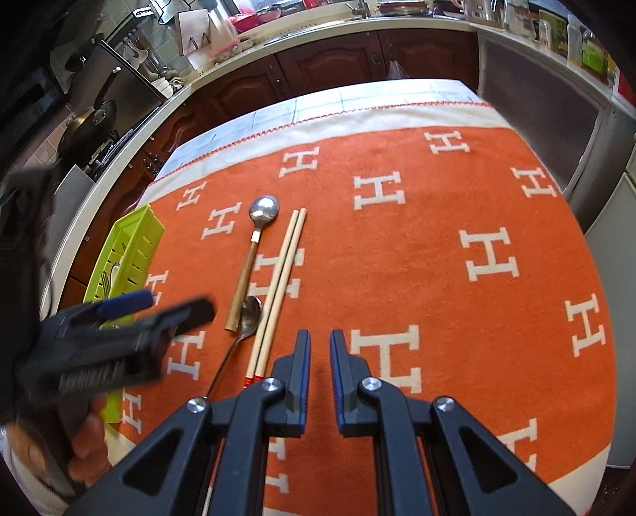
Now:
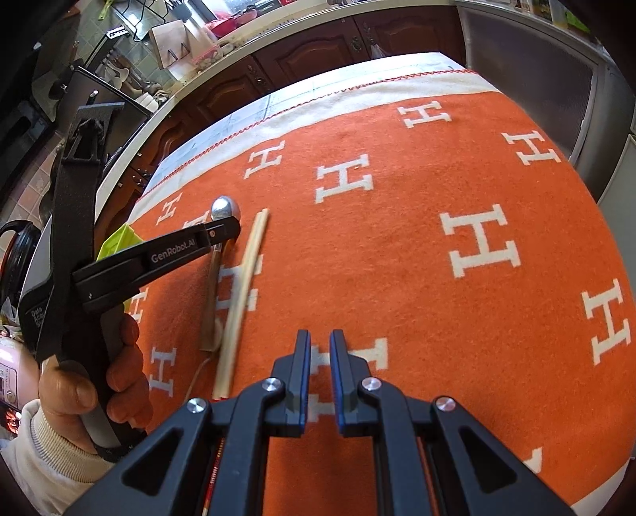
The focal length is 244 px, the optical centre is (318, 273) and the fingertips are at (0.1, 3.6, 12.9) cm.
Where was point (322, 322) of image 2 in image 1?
[364, 310]
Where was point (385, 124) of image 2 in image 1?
[414, 147]
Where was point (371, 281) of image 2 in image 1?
[406, 279]
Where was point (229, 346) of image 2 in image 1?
[266, 330]
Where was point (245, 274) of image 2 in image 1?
[284, 264]
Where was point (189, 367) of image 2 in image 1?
[220, 349]
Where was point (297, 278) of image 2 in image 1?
[339, 271]
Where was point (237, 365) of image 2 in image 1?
[276, 347]
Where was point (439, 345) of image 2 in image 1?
[458, 332]
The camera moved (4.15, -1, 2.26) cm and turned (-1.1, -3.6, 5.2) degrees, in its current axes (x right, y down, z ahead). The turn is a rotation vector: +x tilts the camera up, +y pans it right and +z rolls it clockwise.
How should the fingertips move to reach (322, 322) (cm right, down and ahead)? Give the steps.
Same point in image 1: (364, 310)
Lens distortion: small
With the camera's turn undone = (364, 310) rotated by (1.1, 3.6, -5.2) degrees = (383, 301)
Shift in x = 383 - 322 = 61 px
Pixels from centre = 383 - 318 = 65 px
Depth = (focal length × move right - pixels from centre × move ahead) / shift = (244 × 4.15 - 65 × 2.26) / 61 = (1012.6 - 146.9) / 61 = 865.7 / 61 = 14.2 cm
Right of the camera = (x - centre x) × depth / focal length = (322 - 318) × 14.2 / 244 = 0.2 cm
Down from the camera = (y - centre y) × depth / focal length = (322 - 273) × 14.2 / 244 = 2.9 cm
Offset = (right, down, depth) - fingertips = (0.2, 2.9, 14.2) - (0.1, 3.6, 12.9) = (0.1, -0.7, 1.3) cm
Between the fingers? maybe
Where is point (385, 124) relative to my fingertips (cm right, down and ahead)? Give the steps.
Same point in image 1: (414, 147)
Lens distortion: too large to triangulate
Depth ≈ 19.5 cm
Right of the camera ≈ 6.4 cm
Down from the camera ≈ -14.3 cm
Offset = (right, down, depth) - fingertips = (6.4, -14.3, 19.5) - (0.1, 3.6, 12.9) = (6.3, -17.9, 6.6) cm
Between the fingers? no
